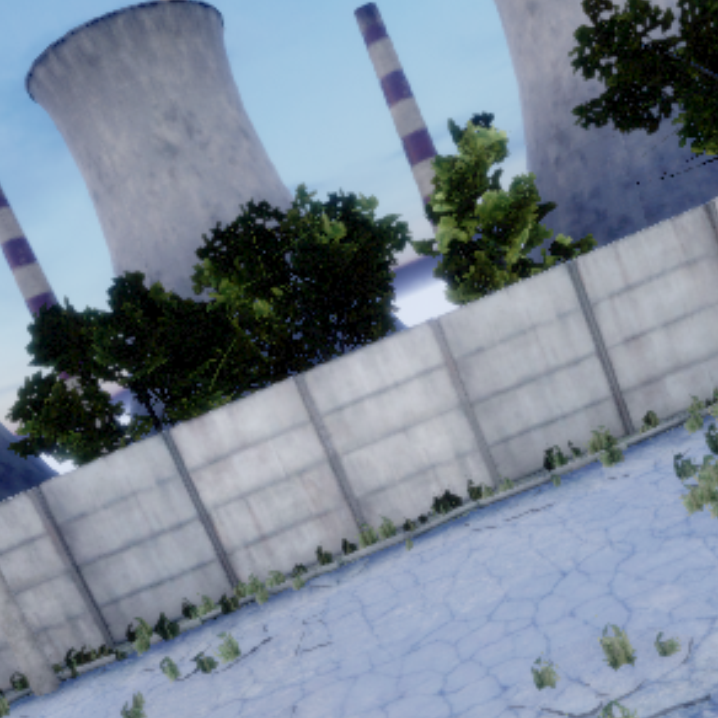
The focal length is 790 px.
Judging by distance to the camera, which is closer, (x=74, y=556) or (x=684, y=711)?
(x=684, y=711)

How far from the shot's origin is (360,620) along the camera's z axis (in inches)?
469

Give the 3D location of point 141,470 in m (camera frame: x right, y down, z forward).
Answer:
(-4.43, 2.35, 15.81)

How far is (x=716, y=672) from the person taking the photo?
708 centimetres

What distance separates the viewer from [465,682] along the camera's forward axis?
8734mm

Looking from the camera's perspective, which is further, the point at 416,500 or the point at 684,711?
the point at 416,500

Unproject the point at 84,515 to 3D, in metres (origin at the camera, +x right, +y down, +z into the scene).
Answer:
(-5.60, 3.26, 15.80)

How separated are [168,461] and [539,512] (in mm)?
7409

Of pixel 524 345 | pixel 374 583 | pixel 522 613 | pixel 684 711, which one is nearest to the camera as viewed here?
pixel 684 711

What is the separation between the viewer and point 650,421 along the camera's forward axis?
15.7 meters

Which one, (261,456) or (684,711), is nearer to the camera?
(684,711)

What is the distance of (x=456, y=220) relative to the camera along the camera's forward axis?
2063 cm

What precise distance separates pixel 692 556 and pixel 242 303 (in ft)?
50.9

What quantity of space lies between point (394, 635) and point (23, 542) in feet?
28.7

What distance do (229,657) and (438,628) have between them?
3756 millimetres

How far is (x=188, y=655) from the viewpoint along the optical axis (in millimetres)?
13585

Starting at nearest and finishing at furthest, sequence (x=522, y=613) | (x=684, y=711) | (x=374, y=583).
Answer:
(x=684, y=711)
(x=522, y=613)
(x=374, y=583)

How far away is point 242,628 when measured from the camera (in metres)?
13.9

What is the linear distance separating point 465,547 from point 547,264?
968 cm

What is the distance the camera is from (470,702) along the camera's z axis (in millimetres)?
8275

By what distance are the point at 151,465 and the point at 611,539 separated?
30.0 ft

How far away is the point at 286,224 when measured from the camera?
68.0 ft

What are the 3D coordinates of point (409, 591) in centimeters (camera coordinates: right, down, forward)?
(80, 379, 1232)
